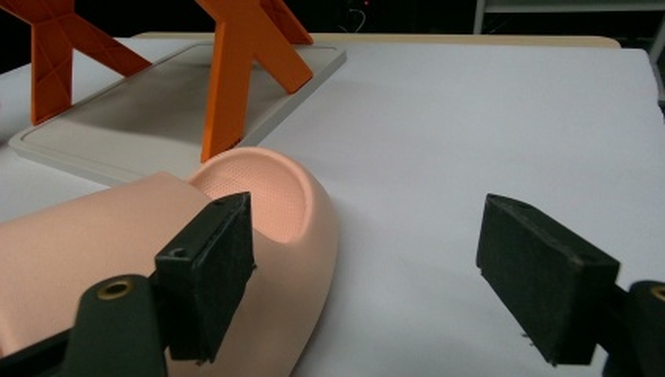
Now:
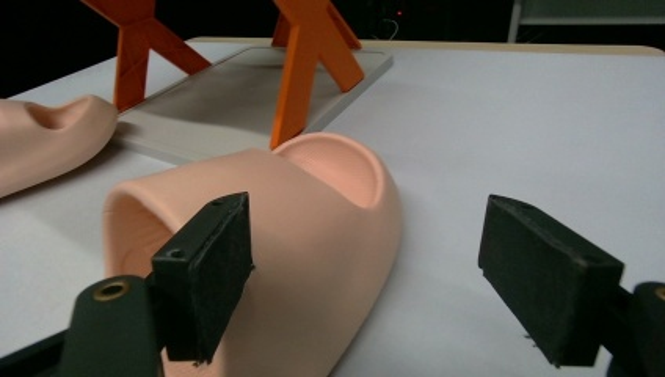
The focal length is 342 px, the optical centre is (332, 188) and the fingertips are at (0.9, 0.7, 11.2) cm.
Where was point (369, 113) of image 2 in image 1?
[317, 116]
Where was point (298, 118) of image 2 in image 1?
[234, 126]
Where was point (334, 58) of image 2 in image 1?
[274, 57]
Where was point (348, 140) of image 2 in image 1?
[278, 156]
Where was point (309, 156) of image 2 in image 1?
[238, 173]
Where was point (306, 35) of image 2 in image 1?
[236, 32]
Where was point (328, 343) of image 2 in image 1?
out of view
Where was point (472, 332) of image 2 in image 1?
out of view
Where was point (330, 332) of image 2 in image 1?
out of view
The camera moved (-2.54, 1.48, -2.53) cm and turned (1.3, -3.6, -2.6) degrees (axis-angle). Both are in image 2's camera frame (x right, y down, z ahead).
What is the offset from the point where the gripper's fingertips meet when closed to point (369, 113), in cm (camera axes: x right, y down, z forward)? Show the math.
In image 1: (317, 116)
Lens distortion: small
Without the rotation = (317, 116) rotated by (-1.3, 3.6, 2.6) degrees = (342, 124)
Disparity in x = 342 - 369 = -27 px
Pixels from centre = 342 - 332 = 10 px
Depth = (focal length · move right - pixels from centre · move ahead) / disparity = (342 · (-2.54) - 10 · (-2.53)) / (-27) = (-868.68 - (-25.3)) / (-27) = -843.38 / (-27) = 31.2 cm
Right of the camera = (x - centre x) · depth / focal length = (369 - 332) · 31.2 / 342 = 3.4 cm
Down from the camera = (y - centre y) · depth / focal length = (113 - 188) · 31.2 / 342 = -6.8 cm
Offset = (right, down, depth) - fingertips = (3.4, -6.8, 31.2) - (0.9, 0.7, 11.2) = (2.5, -7.5, 20.0) cm
Would the fingertips close on that exact spot? no
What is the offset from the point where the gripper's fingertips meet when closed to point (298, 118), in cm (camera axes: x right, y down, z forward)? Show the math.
In image 1: (234, 126)
Lens distortion: small
Without the rotation = (234, 126) rotated by (-1.3, 3.6, 2.6) degrees = (260, 131)
Disparity in x = 260 - 298 = -38 px
Pixels from centre = 260 - 332 = -72 px
Depth = (focal length · move right - pixels from centre · move ahead) / disparity = (342 · (-2.54) - (-72) · (-2.53)) / (-38) = (-868.68 - 182.16) / (-38) = -1050.84 / (-38) = 27.7 cm
Right of the camera = (x - centre x) · depth / focal length = (298 - 332) · 27.7 / 342 = -2.8 cm
Down from the camera = (y - centre y) · depth / focal length = (118 - 188) · 27.7 / 342 = -5.7 cm
Offset = (right, down, depth) - fingertips = (-2.8, -5.7, 27.7) - (0.9, 0.7, 11.2) = (-3.7, -6.4, 16.5) cm
Would the fingertips close on that exact spot? no
